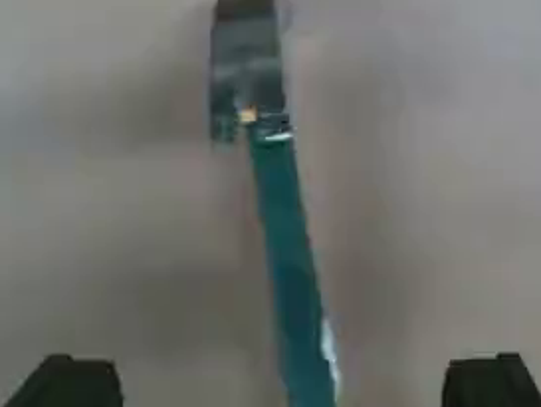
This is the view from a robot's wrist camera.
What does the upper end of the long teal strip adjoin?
It adjoins a dark, roughly rectangular part at the top of the view.
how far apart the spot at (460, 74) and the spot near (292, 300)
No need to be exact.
Roughly 11 cm
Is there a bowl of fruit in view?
No, there is not.
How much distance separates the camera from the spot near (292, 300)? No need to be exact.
Roughly 29 cm
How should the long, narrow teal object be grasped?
Gently, across its narrow width.
